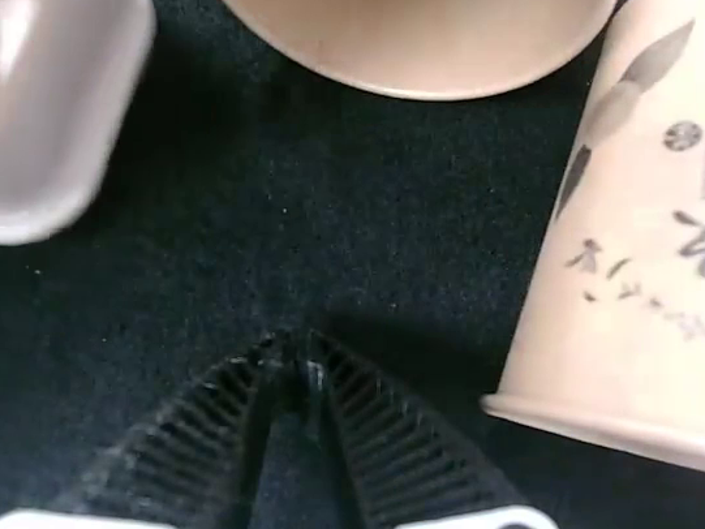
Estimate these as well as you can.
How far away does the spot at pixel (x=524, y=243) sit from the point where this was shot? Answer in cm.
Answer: 17
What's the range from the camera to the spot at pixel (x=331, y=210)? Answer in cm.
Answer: 17
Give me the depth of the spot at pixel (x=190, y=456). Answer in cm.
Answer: 10
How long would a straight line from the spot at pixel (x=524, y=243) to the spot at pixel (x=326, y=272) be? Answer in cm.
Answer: 6
